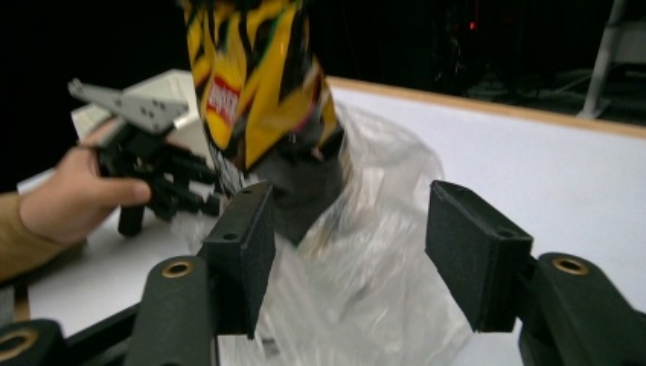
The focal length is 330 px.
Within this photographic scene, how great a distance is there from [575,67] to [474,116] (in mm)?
1849

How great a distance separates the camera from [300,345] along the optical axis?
225mm

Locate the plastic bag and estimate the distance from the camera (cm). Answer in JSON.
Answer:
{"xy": [374, 252], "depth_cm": 26.5}

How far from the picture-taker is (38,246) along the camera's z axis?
1.042ft

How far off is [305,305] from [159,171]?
0.679 feet

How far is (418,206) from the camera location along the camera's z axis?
0.305m

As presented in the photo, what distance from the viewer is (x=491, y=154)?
0.354m

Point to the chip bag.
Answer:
(252, 84)

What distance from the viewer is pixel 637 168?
29.3cm

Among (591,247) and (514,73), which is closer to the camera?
(591,247)

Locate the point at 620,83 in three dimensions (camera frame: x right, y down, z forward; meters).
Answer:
(1.471, -0.491, 1.623)

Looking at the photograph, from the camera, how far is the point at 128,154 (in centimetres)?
30.8

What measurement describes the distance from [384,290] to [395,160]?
161 millimetres

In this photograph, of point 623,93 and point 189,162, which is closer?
point 189,162

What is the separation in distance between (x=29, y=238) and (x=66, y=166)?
83mm

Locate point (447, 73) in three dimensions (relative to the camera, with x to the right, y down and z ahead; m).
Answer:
(0.683, -0.596, 1.810)

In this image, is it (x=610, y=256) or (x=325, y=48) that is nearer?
(x=610, y=256)

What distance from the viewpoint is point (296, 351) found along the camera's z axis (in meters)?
0.223

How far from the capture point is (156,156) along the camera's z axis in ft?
1.066
